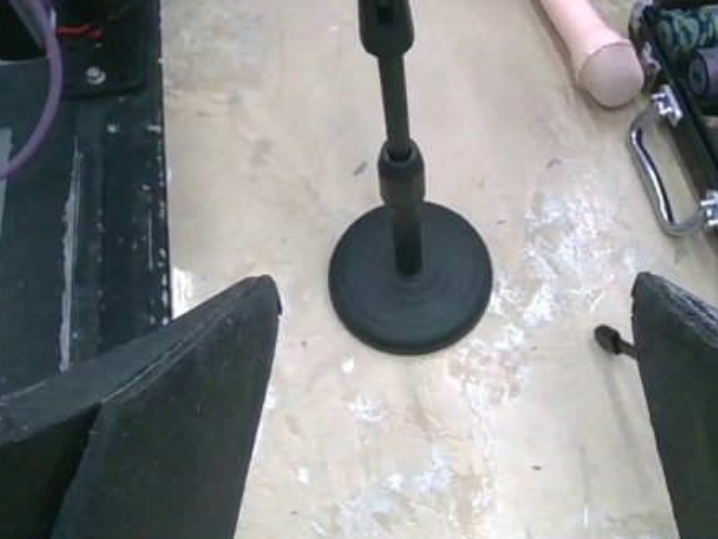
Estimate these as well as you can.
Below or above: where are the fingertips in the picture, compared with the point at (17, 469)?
Above
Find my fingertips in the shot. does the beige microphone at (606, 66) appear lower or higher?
Higher
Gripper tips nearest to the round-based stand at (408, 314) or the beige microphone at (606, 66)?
The round-based stand
